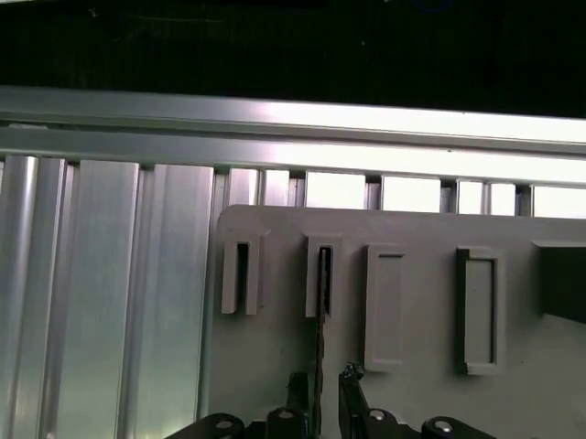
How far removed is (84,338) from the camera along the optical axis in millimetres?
182

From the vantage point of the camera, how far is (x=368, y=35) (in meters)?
1.020

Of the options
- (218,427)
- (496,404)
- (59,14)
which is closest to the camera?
(218,427)

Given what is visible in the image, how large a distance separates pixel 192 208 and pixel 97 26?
110.5cm

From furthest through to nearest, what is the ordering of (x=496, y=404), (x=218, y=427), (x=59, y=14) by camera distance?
(x=59, y=14) → (x=496, y=404) → (x=218, y=427)

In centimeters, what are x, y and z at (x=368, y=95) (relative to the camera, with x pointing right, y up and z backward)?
(20.5, 34.4, -96.5)

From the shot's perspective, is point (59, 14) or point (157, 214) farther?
point (59, 14)

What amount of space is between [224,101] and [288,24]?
972 millimetres

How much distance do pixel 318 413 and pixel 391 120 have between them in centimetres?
14.7

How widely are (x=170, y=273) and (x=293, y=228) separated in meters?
0.066

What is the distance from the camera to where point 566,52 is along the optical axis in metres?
1.022

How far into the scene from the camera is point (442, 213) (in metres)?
0.181

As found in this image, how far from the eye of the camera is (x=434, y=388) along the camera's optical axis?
17.7cm

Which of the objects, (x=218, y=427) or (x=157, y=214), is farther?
(x=157, y=214)

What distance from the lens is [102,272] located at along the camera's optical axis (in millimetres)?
183

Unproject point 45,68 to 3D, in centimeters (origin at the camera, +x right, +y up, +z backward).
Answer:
(-68.8, 43.7, -100.1)

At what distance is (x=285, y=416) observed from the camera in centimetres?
11.6

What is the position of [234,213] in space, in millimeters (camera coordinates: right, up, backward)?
(-28, 5, -180)

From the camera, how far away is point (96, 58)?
1.005 meters

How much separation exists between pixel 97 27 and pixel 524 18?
1.209 metres

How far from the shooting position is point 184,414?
181 mm

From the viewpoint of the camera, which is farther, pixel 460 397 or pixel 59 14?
pixel 59 14

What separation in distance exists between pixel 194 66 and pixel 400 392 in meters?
1.031
